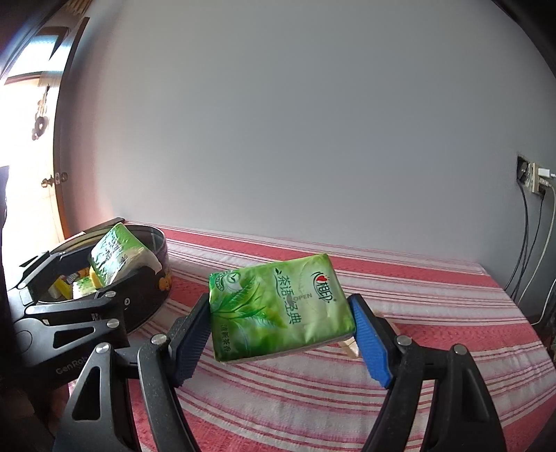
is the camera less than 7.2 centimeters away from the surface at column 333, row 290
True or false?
false
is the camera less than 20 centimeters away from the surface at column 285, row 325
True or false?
true
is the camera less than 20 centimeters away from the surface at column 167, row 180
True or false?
false
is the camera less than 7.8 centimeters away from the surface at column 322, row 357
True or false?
false
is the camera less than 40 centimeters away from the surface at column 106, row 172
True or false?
false
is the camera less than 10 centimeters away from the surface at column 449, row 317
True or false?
false
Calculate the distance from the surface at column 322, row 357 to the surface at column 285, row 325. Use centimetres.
12.0
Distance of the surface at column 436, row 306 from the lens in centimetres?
23.8
